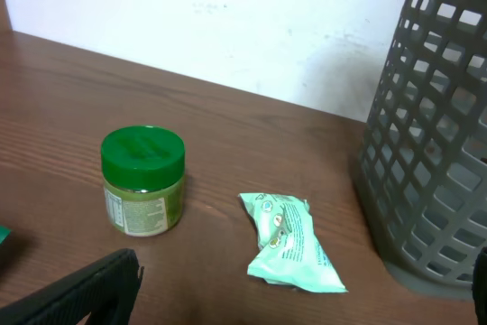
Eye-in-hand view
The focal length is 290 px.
Suppose the mint green packet at (290, 262) slid a tiny bit right within the picture. Would its on-screen distance from the green-lidded jar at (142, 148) grow? yes
Tap the green-lidded jar on its right side, camera view. Does the green-lidded jar end up closer or farther, relative to the mint green packet at (290, 262)? farther
